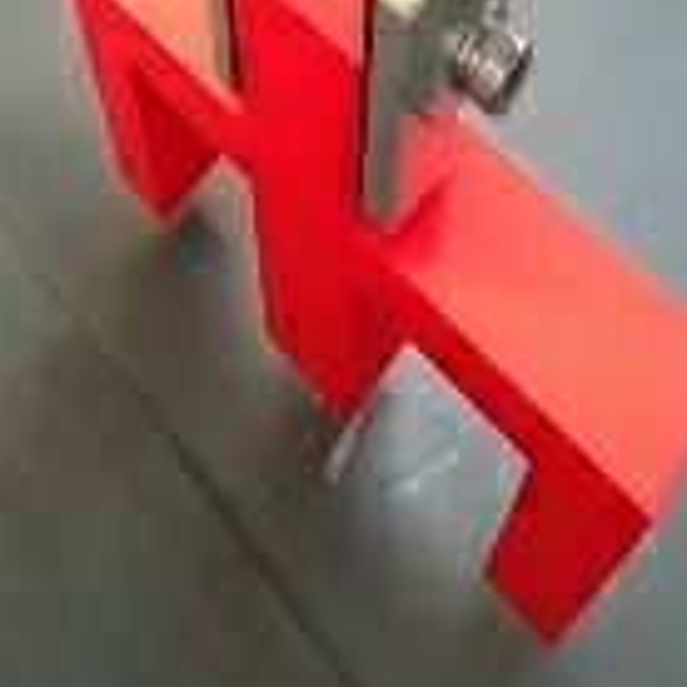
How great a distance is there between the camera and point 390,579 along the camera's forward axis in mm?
215

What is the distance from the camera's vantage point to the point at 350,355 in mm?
192

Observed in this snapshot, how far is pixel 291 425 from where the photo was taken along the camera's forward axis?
0.748ft

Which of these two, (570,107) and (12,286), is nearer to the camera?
(12,286)

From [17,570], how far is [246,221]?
0.120 meters

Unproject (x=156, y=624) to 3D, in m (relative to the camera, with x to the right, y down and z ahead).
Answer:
(-0.041, 0.046, 0.169)

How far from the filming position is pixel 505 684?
20.8cm

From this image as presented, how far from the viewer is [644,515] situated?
0.135 meters

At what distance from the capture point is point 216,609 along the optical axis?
181mm

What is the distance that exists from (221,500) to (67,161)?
105mm

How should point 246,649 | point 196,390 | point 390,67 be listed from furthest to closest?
point 196,390, point 246,649, point 390,67

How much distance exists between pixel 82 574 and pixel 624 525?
109mm

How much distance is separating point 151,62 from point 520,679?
0.490 ft

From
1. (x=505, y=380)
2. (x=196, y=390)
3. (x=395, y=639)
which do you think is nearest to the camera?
(x=505, y=380)

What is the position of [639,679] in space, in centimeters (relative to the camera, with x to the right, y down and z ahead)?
(7.6, 6.5, 21.0)

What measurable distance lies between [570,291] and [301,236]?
0.059 metres

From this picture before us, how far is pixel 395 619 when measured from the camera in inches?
8.31

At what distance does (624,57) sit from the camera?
286 millimetres

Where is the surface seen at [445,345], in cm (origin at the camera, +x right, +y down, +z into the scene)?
(1.9, 0.0, 15.3)

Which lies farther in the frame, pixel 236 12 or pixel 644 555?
pixel 644 555

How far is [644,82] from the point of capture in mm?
282

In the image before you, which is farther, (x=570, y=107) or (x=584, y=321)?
(x=570, y=107)

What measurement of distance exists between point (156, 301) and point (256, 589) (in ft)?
0.263
